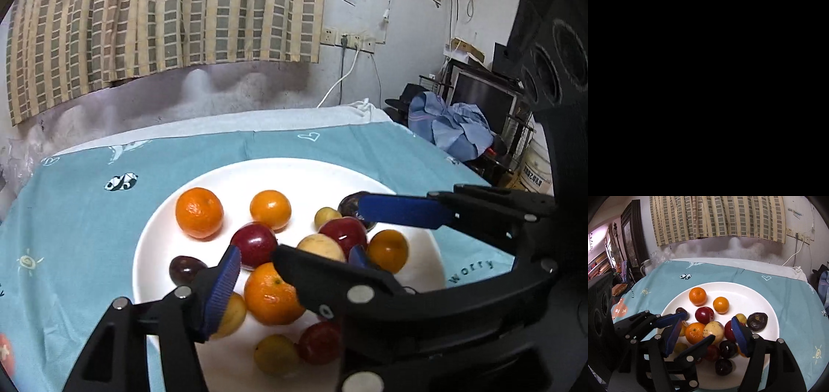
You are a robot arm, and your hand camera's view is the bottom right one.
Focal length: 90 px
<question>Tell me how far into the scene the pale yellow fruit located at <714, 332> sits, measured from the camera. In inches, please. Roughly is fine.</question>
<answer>5 inches.</answer>
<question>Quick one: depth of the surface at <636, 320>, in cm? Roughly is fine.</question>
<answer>11 centimeters.</answer>
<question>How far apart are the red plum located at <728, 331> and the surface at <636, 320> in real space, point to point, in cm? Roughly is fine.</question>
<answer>15 centimeters.</answer>
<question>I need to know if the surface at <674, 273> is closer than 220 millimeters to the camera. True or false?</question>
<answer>False.</answer>
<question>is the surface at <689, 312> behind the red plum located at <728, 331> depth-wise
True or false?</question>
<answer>True.</answer>
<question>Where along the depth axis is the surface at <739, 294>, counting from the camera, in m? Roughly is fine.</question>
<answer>0.24 meters.</answer>
